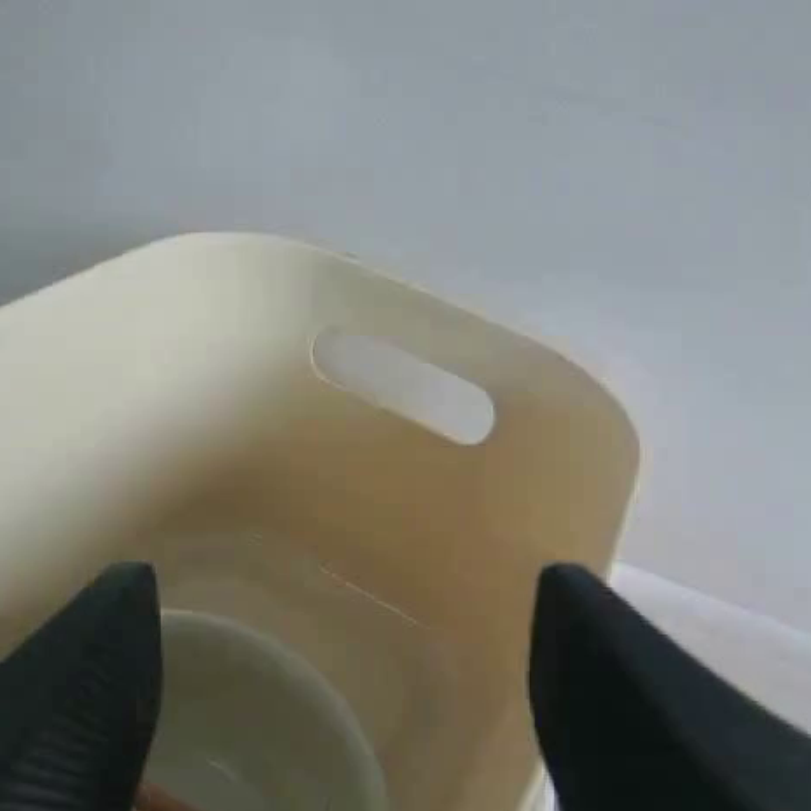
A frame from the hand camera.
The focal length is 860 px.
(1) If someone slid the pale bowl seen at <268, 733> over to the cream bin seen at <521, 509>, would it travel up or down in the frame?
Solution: up
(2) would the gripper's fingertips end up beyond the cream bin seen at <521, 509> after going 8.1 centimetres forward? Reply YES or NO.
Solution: NO.
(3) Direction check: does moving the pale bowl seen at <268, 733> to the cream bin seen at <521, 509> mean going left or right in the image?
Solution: right
